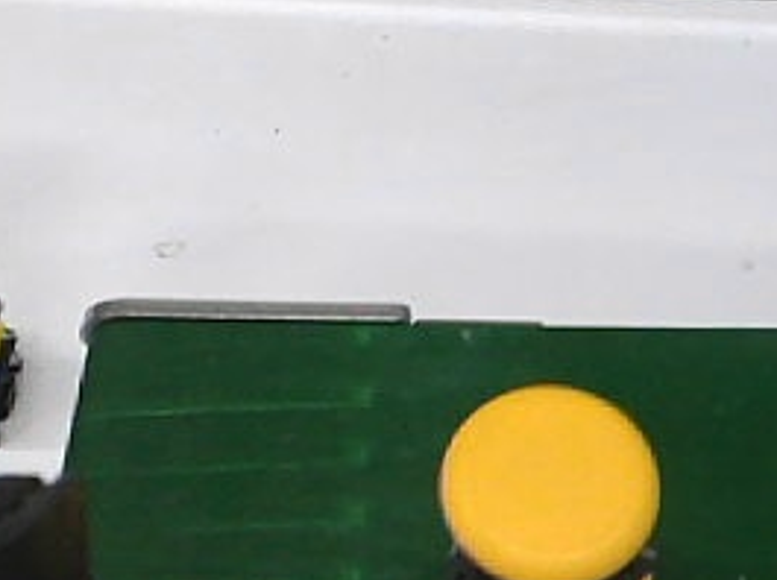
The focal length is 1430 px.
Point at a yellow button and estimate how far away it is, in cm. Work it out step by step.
Pixel: (546, 470)
Edges: (441, 487), (658, 487)
Apparent size = 658 - 441 = 217 px
Actual size ≈ 4.0 cm
Distance = focal length · actual size / apparent size = 1430 · 4.0 / 217 = 26.4 cm
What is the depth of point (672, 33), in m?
0.51
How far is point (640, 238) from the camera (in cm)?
45.3
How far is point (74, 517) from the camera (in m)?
0.10
